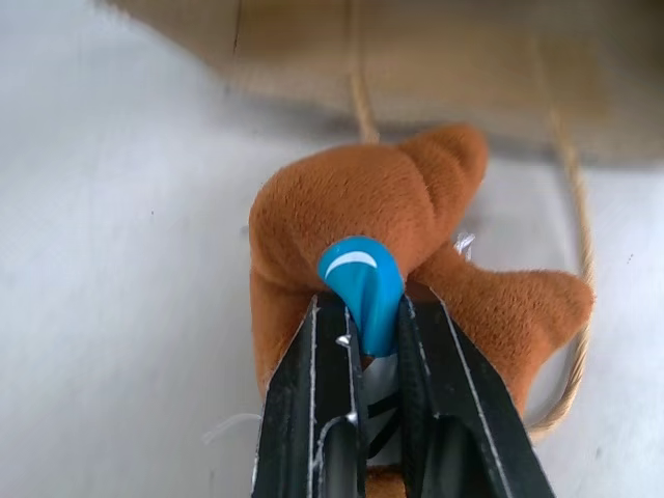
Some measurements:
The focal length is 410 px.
Is pixel (115, 398) more in the foreground than pixel (317, 313)?
Answer:
no
Is pixel (209, 195) more in the foreground than pixel (261, 204)?
Answer:
no
Is pixel (221, 135) more in the foreground than pixel (80, 334)?
Answer:
no
camera to pixel (568, 288) distance pls
Measure in centimetres. Number only.
Answer:
9.6
What's the length of the vector from pixel (221, 135) to pixel (261, 204), in centimetres? Number only.
Answer:
6.6
